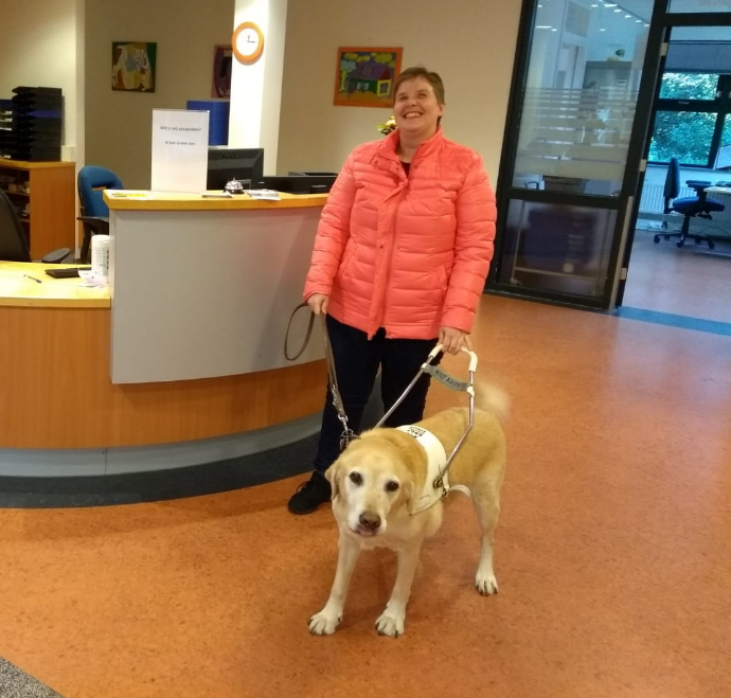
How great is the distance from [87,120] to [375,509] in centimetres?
740

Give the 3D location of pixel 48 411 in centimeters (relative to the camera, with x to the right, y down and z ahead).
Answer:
(-105, 21, 252)

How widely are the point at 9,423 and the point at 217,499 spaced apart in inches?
28.7

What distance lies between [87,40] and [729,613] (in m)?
7.77

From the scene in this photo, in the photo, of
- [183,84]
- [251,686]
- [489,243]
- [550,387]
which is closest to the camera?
[251,686]

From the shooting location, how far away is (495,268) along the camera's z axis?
6.52m

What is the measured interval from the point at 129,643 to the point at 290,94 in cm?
599

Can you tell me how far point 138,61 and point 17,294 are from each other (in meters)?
5.96

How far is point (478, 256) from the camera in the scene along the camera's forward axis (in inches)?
87.5

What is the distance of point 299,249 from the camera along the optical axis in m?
2.79

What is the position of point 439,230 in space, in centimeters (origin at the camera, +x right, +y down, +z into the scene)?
(21, -34, 221)

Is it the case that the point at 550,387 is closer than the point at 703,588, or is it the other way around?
the point at 703,588

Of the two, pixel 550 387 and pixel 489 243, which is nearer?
pixel 489 243

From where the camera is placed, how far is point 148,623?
6.38ft

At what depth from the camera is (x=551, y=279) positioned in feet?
21.1

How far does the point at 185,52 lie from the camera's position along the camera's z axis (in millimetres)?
7375

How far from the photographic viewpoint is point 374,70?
21.3ft

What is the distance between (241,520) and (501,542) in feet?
2.84

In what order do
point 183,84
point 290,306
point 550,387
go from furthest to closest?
1. point 183,84
2. point 550,387
3. point 290,306

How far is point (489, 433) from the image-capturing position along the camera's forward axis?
6.97 ft

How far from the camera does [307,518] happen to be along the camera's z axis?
254cm

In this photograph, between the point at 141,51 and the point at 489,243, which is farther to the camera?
the point at 141,51

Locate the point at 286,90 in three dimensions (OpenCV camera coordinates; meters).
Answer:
(-0.73, -2.39, 7.02)
